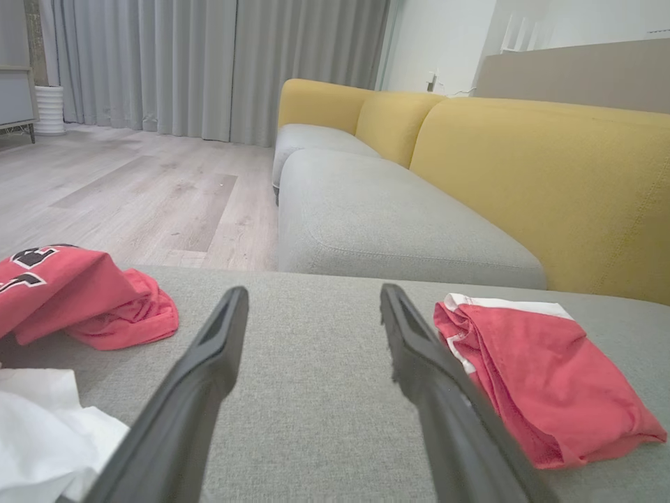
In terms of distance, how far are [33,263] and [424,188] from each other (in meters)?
1.096

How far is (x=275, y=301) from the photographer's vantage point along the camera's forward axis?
383mm

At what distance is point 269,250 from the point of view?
1.362 metres

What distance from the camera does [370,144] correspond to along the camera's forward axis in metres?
2.317

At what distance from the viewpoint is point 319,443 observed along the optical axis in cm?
22.8

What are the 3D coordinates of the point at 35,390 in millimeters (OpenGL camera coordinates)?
(-199, -92, -204)

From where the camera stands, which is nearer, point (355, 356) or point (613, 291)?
point (355, 356)

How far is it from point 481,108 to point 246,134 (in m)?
2.827

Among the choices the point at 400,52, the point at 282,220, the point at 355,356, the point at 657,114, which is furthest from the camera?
the point at 400,52

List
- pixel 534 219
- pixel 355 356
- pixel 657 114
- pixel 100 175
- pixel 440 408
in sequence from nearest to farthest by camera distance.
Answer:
1. pixel 440 408
2. pixel 355 356
3. pixel 657 114
4. pixel 534 219
5. pixel 100 175

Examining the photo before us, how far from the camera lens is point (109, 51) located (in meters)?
3.004

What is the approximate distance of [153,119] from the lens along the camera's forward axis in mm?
3324

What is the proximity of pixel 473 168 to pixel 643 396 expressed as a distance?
96.8cm

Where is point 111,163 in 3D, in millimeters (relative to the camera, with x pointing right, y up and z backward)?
(-1436, 566, -2104)

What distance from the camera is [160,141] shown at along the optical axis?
304.2cm

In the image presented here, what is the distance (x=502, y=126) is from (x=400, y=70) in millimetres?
2111

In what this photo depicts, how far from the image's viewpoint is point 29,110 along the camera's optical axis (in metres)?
2.185

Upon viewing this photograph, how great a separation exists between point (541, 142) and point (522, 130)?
0.101m

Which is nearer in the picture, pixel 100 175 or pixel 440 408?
pixel 440 408

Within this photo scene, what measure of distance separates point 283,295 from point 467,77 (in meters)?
1.911

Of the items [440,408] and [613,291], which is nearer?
[440,408]

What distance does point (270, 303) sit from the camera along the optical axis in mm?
375

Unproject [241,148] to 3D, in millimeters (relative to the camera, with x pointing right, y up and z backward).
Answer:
(-907, 993, -3283)
